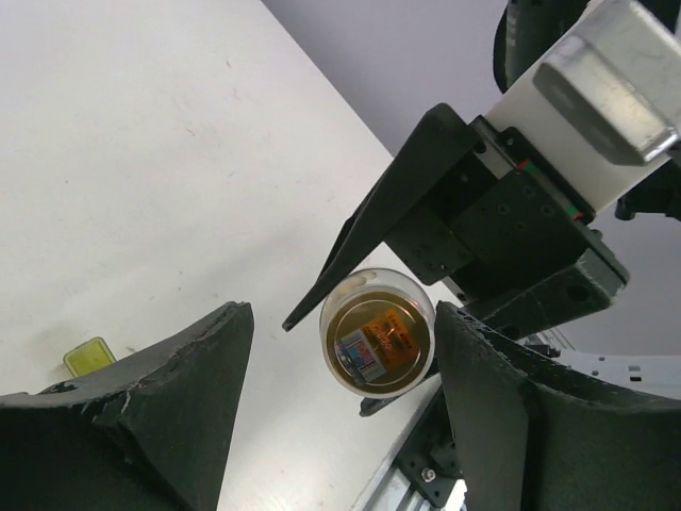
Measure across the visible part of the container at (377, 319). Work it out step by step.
True size ≈ 4.7 cm
Opposite edges: (377, 268), (377, 397)
Apparent size = 397 - 268 = 129 px
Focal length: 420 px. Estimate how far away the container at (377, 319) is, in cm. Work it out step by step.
Depth = focal length × true size / apparent size = 420 × 4.7 / 129 = 15.3 cm
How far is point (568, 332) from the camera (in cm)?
69.1
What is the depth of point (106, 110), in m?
0.439
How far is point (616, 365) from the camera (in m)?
0.356
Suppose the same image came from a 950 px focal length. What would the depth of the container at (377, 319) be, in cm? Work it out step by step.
Depth = focal length × true size / apparent size = 950 × 4.7 / 129 = 34.6 cm
